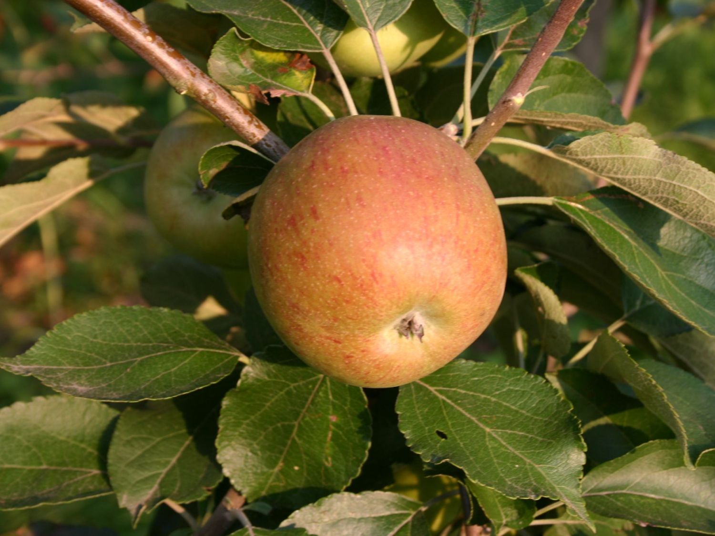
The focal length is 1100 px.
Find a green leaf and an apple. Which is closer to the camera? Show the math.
Green leaf: pixel (497, 429), depth ≈ 32.7 cm
Apple: pixel (377, 250), depth ≈ 29.6 cm
Compare the depths: 29.6 < 32.7
Closer to the camera: apple
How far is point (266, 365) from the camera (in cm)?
35.1
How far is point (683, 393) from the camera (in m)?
0.358
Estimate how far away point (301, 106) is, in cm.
36.8
